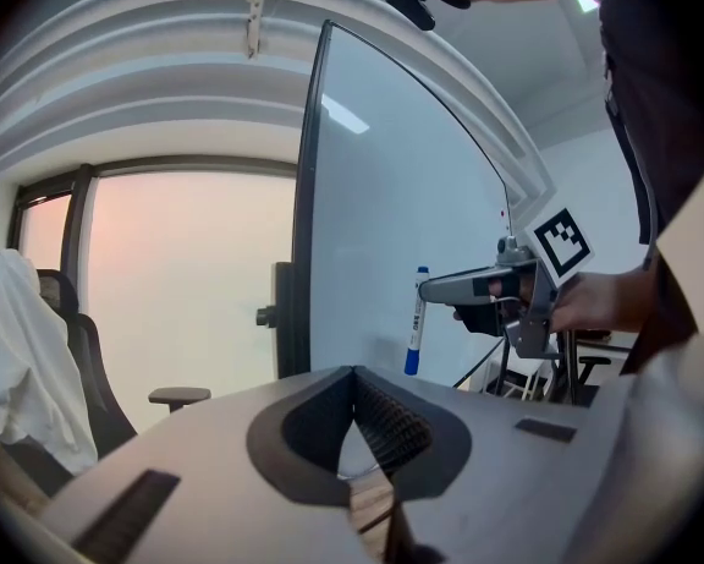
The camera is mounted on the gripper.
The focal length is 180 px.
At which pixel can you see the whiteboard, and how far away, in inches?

406,250, 12 inches

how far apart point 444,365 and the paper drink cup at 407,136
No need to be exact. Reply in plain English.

I don't see a paper drink cup.

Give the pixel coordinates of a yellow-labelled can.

I can't find the yellow-labelled can in this picture.

